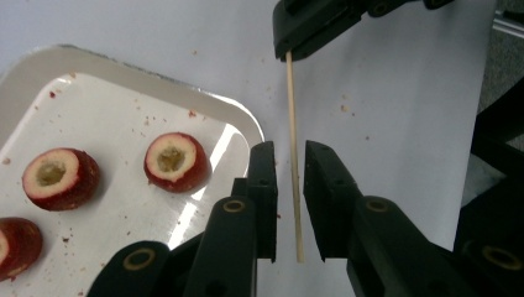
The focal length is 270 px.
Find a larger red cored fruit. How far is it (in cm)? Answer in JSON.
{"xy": [20, 236], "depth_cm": 12.4}
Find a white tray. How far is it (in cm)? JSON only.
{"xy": [82, 102], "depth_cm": 15.9}
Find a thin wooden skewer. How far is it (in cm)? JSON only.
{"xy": [288, 53], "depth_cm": 12.6}
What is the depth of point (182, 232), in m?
0.14
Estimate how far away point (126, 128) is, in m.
0.16
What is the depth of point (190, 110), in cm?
15.9
